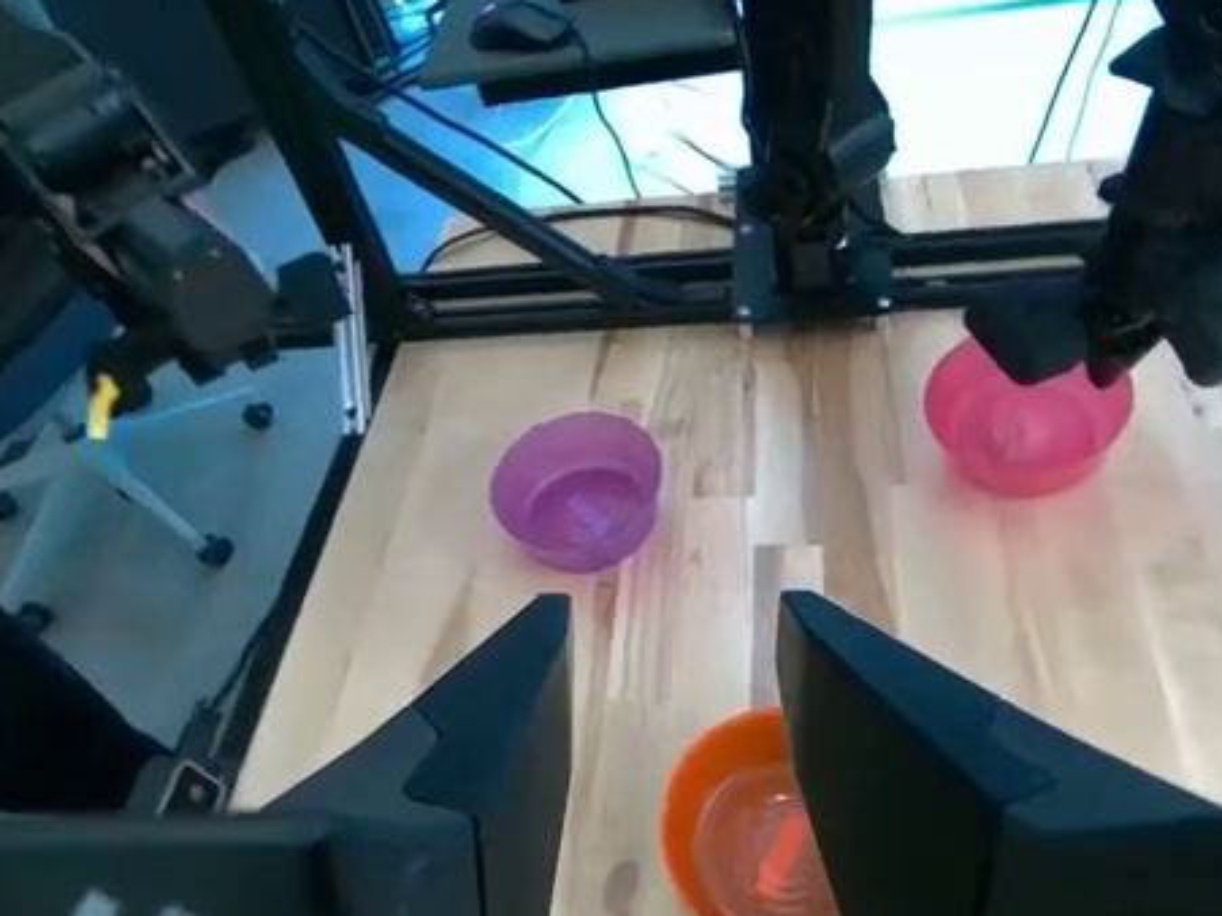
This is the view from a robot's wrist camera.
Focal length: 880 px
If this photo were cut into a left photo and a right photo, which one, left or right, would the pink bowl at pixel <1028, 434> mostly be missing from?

left

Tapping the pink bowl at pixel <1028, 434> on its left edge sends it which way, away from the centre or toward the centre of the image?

away from the centre

